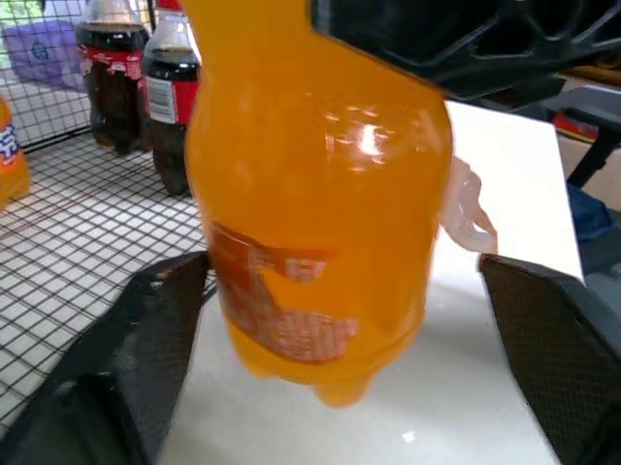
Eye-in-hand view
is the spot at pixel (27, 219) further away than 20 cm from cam yes
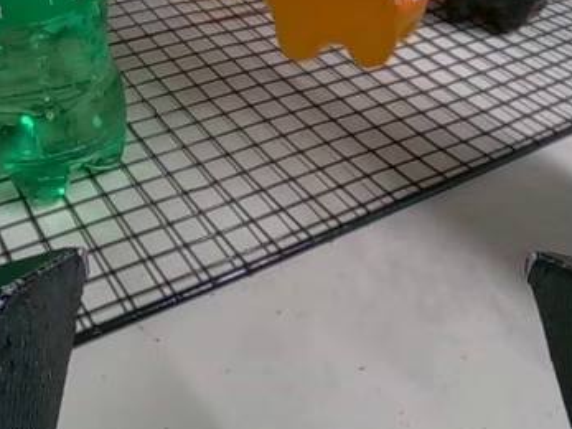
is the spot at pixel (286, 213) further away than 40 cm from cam no
